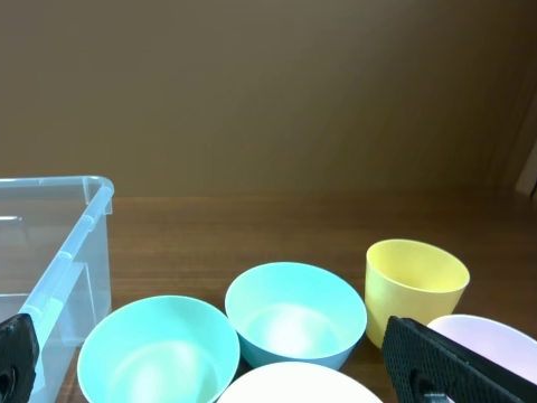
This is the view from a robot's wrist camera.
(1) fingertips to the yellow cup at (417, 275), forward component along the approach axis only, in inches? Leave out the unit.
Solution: 8.2
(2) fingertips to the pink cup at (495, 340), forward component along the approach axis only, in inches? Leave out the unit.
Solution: 4.3
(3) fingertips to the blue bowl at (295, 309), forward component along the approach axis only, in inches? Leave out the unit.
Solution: 8.6
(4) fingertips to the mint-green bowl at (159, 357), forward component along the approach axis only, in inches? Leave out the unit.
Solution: 6.2
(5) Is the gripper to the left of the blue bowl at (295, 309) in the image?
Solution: Yes
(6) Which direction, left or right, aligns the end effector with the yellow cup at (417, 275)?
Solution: right
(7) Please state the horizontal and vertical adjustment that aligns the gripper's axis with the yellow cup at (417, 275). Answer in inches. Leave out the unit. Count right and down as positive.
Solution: [7.3, 5.3]
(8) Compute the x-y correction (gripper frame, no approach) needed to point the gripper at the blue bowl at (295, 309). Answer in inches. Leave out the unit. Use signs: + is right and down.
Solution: [3.0, 7.2]
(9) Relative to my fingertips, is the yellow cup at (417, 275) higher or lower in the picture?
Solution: Higher
